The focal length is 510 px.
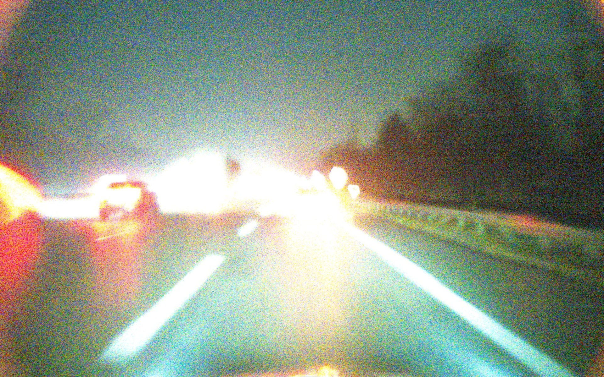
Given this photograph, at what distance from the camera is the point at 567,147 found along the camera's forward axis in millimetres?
18097

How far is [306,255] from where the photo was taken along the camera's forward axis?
11.2 meters

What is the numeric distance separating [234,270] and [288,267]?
3.34 ft

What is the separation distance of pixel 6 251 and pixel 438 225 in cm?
1435

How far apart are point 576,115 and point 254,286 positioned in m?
11.9

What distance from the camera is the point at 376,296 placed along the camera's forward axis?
23.7ft

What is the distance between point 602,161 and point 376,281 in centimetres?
1126

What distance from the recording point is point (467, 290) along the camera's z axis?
25.2 feet

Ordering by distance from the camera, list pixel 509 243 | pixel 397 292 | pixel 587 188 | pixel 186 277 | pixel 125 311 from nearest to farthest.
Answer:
pixel 125 311
pixel 397 292
pixel 186 277
pixel 509 243
pixel 587 188

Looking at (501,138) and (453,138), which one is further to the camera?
(453,138)

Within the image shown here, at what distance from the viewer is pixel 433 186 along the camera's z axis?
30200mm

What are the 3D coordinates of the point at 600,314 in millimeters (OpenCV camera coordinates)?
(3670, 1535, 6350)

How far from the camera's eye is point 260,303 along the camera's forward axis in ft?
22.1

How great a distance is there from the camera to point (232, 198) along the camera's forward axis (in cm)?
5166

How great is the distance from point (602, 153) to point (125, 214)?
668 inches

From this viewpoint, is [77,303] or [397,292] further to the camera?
[397,292]

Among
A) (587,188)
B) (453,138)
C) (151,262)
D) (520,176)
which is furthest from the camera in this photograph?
(453,138)

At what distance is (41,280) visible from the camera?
321 inches

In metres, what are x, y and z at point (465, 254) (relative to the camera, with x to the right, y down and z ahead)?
(3.66, 1.52, 11.75)

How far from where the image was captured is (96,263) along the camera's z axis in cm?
989

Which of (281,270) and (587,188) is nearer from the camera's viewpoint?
(281,270)

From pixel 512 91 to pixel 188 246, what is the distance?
1422 centimetres

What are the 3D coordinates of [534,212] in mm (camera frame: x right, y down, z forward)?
(8970, 1012, 19984)
